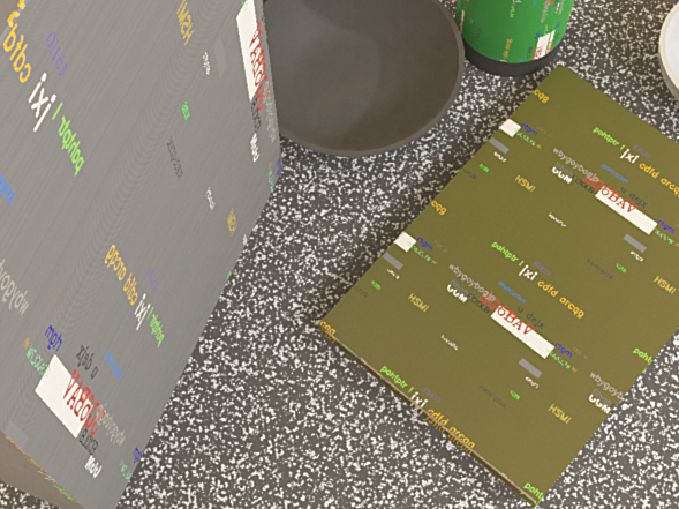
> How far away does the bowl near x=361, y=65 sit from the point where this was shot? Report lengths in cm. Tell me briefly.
Around 64.2cm.
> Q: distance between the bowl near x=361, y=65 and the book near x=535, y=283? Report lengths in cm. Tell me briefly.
The distance is about 15.9cm.
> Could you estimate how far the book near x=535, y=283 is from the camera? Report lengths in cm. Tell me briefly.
Its depth is about 57.9cm.
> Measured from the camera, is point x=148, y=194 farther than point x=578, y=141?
no
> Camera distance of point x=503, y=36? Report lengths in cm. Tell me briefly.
Point x=503, y=36 sits about 60.8cm away.
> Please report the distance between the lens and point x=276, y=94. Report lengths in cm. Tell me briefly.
Looks like 62.6cm.
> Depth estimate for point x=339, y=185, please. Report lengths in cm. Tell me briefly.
About 61.7cm from the camera.
